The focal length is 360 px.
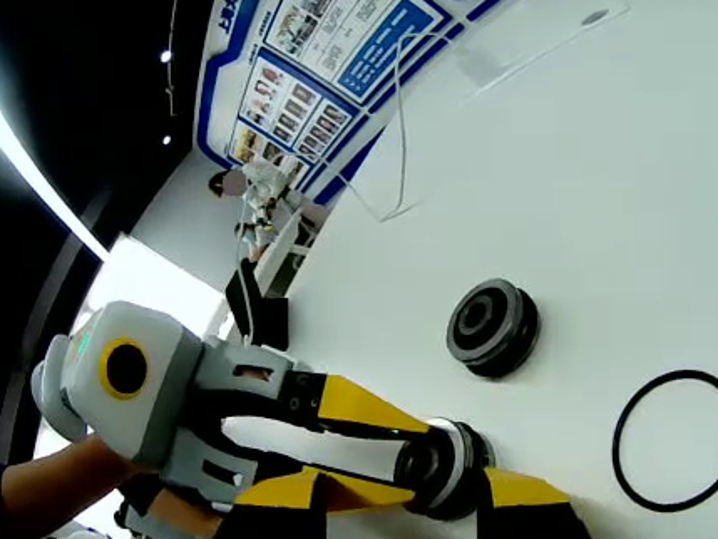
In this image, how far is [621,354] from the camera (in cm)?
9.4

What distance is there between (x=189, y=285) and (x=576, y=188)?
438.8cm

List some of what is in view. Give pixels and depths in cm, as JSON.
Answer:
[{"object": "held wheel", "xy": [446, 466], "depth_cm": 11.0}]

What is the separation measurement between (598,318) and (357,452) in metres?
0.16

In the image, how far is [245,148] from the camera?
12.048 feet

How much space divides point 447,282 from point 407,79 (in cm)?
247.8

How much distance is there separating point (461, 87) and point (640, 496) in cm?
59.7

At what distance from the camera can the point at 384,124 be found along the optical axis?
2715mm

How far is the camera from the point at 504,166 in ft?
0.81

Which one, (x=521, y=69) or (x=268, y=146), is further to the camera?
(x=268, y=146)

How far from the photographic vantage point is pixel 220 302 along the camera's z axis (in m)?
4.09

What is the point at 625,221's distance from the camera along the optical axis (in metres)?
0.12

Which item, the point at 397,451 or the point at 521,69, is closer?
the point at 397,451

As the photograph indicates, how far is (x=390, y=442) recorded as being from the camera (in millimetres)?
177

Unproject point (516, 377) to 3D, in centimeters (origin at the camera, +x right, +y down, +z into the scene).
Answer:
(6.4, 4.4, 13.1)

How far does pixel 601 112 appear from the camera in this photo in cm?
17.3

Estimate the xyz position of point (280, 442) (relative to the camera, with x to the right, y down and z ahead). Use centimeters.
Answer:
(-8.4, 17.2, 32.3)

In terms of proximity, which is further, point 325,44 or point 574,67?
point 325,44
